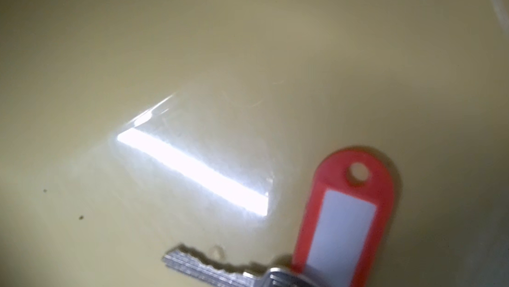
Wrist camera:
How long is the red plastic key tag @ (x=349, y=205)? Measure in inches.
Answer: 1.6
